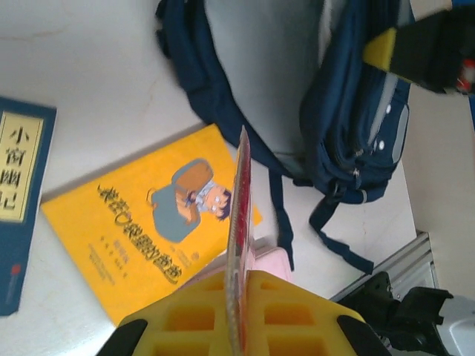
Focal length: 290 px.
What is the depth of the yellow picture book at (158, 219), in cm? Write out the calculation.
True size ~ 14.2 cm
Edges: (127, 164), (191, 276)
Apparent size = sqrt((191 - 127)**2 + (276 - 164)**2) = 129 px
Distance = focal length * true size / apparent size = 290 * 14.2 / 129 = 31.9 cm
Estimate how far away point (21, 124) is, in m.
0.26
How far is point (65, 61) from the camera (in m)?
0.29
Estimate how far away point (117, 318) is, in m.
0.29
